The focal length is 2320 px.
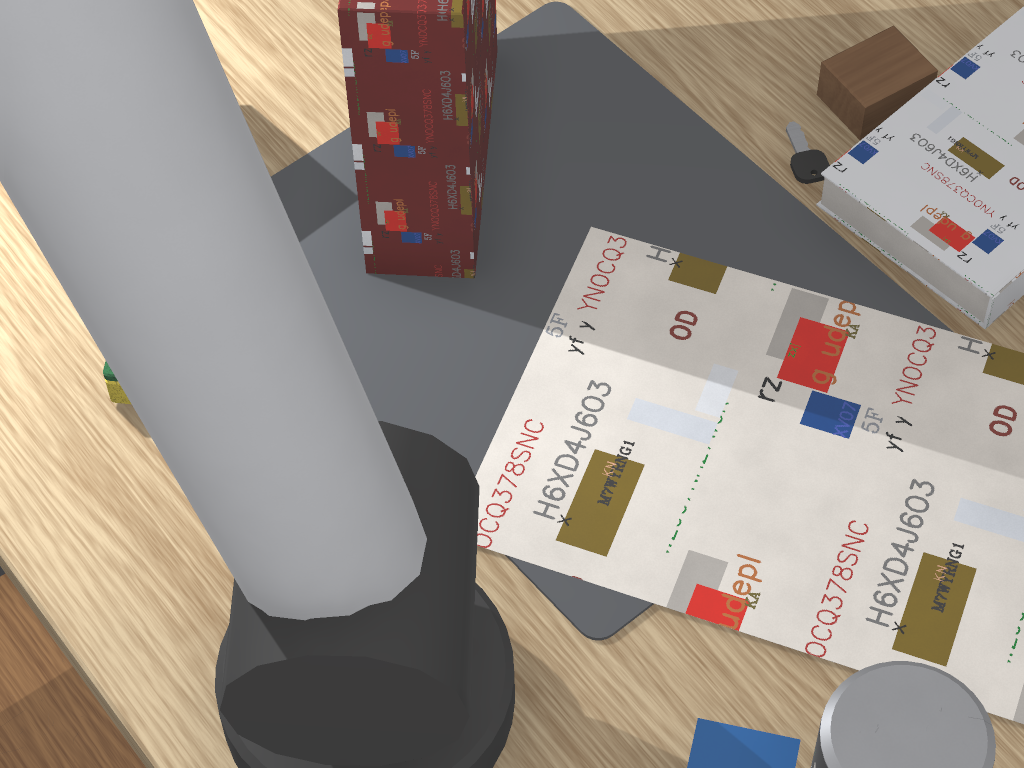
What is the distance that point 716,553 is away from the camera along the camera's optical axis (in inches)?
45.40

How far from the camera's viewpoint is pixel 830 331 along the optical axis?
4.031 feet

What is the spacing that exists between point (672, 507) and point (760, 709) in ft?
0.386

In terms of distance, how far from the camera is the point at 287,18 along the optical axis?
1.366 m

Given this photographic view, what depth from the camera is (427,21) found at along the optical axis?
3.570 ft

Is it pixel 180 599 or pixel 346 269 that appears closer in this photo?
pixel 180 599

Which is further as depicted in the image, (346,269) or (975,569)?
(346,269)

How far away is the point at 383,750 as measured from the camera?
3.358 feet

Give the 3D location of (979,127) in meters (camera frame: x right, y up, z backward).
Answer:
(0.257, 0.141, -1.275)

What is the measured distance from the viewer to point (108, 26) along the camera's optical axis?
27.01 inches

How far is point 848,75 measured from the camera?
1295 millimetres

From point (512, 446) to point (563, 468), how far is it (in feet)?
0.096

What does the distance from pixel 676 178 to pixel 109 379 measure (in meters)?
0.334

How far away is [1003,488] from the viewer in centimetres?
117.2

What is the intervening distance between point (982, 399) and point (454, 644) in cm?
36.1

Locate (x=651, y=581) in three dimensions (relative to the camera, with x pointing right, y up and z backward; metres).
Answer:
(0.069, -0.097, -1.145)

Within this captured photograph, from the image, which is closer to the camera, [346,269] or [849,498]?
[849,498]
